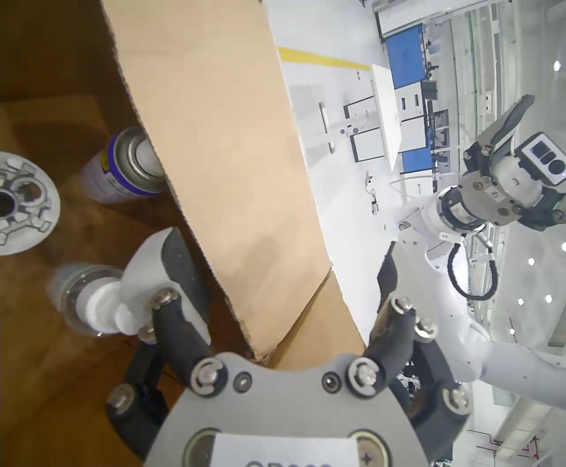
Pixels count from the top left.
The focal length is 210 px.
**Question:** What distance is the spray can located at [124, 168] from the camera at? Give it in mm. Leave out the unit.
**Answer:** 132

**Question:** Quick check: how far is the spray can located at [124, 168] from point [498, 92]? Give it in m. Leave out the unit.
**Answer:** 6.957

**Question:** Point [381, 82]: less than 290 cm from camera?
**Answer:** Yes.

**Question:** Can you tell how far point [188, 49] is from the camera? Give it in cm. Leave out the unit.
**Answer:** 10.0

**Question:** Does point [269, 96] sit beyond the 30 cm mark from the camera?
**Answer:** No.

